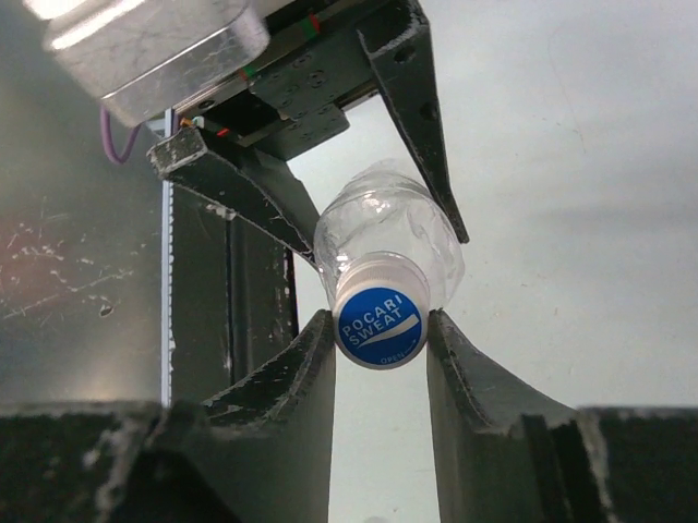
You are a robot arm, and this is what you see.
| point-to-point distance pixel (x=344, y=345)–pixel (x=290, y=223) (millimeters) | 81 |
| true distance pixel (x=678, y=149) to pixel (x=612, y=387) (millimeters) | 251 |
| pixel (x=687, y=46) camera depth (millimeters) | 477 |
| estimated 3D distance, pixel (x=34, y=314) to pixel (x=687, y=46) (millimeters) | 743 |
